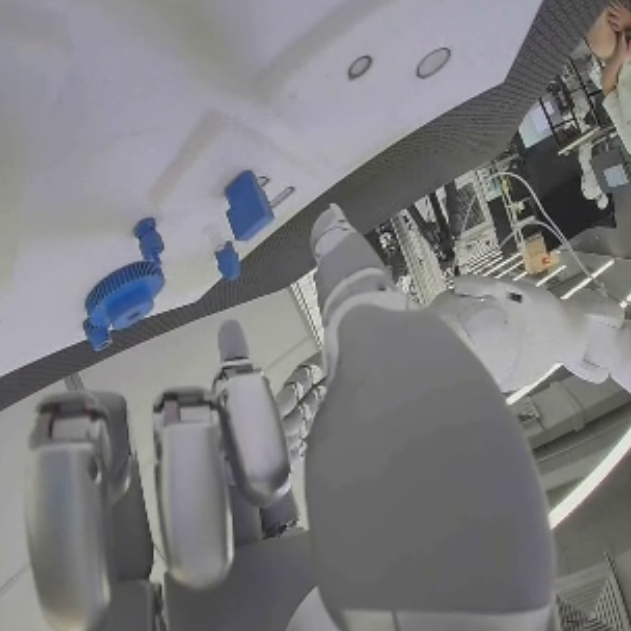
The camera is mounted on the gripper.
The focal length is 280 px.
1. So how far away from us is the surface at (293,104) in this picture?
about 0.123 m
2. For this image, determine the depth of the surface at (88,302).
about 0.157 m
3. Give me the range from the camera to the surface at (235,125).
about 0.118 m
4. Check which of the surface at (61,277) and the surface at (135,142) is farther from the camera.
the surface at (61,277)
